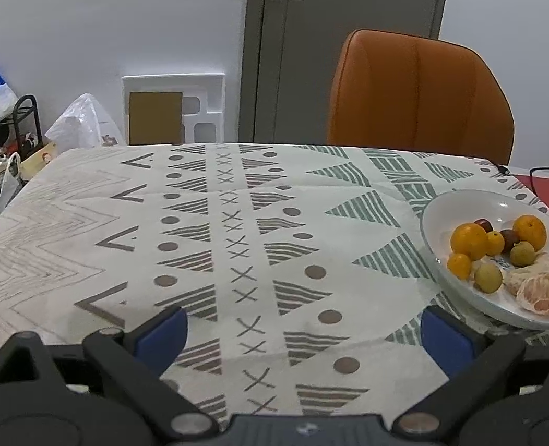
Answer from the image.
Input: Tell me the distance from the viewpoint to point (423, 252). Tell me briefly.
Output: Point (423, 252) is at a depth of 35.9 cm.
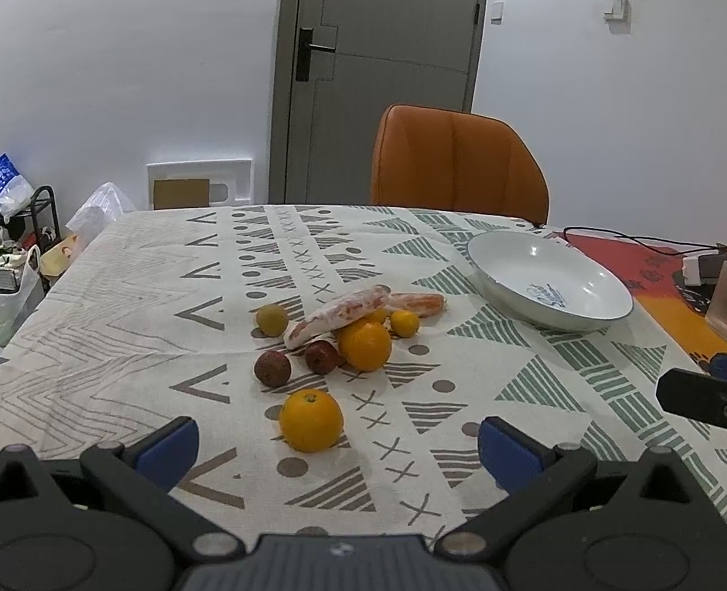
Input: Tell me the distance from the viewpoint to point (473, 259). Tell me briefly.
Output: Point (473, 259) is at a depth of 45.3 cm.
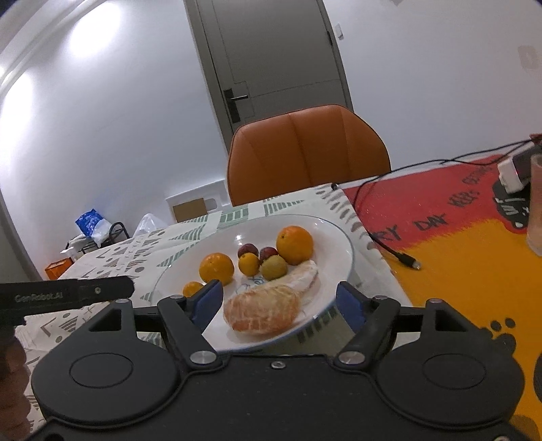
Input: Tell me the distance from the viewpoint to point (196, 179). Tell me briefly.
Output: Point (196, 179) is at a depth of 167.6 cm.
